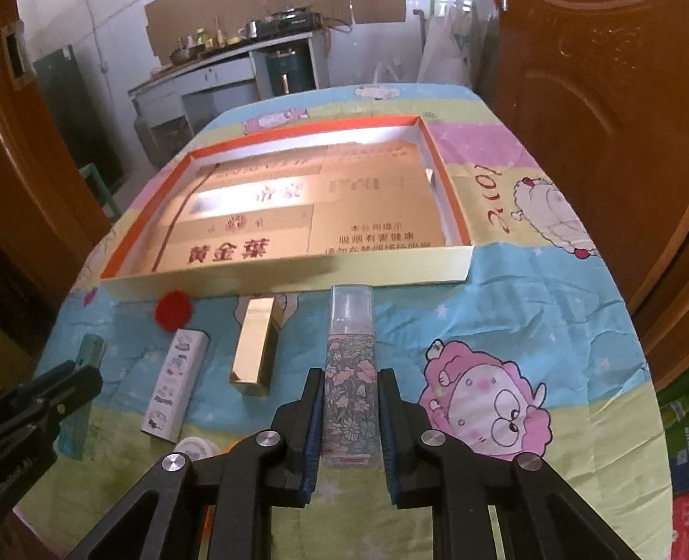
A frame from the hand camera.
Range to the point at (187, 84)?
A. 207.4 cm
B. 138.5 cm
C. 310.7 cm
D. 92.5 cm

B.

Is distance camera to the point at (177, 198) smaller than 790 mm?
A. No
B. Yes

B.

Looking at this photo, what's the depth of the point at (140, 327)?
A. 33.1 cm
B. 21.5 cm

B.

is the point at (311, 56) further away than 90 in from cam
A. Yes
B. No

B.

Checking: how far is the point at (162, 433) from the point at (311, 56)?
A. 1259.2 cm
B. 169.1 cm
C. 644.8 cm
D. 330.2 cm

B.

